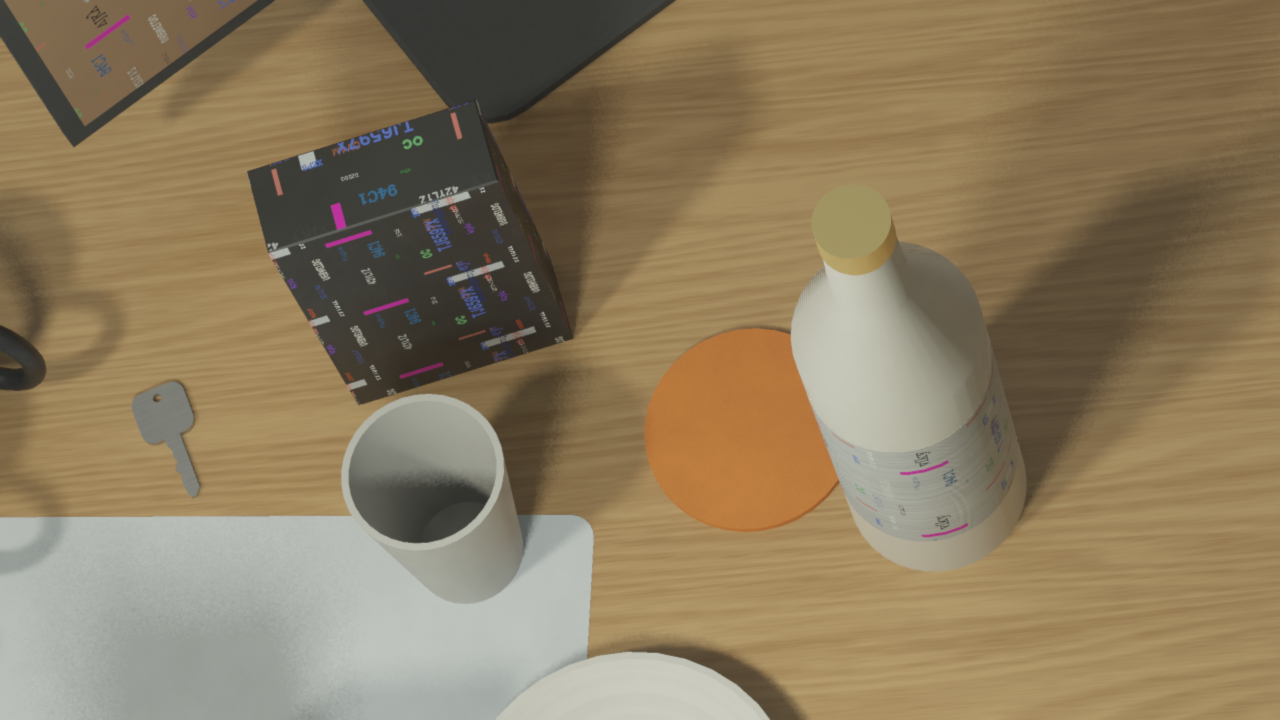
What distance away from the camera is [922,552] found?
2301mm

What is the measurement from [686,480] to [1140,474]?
0.19 meters

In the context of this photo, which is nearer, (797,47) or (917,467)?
(917,467)

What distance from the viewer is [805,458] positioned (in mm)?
2346

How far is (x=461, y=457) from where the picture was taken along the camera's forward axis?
2322mm

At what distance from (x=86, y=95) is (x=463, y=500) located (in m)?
0.24

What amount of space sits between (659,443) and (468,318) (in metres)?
0.10

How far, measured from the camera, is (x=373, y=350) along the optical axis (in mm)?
2341

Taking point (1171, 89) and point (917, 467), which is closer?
point (917, 467)

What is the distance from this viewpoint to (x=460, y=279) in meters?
2.30

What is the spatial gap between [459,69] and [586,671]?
0.957 feet

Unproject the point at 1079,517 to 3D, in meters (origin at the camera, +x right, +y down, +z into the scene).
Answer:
(0.185, 0.066, 2.322)

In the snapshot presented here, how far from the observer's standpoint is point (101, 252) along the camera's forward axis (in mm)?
2437

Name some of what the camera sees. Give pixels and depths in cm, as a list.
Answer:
- key [168, 426]: 239.9 cm
- coaster [738, 434]: 235.5 cm

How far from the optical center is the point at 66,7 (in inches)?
89.80

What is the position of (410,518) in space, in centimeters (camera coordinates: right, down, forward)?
(-9.8, 6.7, 234.5)

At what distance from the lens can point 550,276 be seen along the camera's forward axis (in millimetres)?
2360
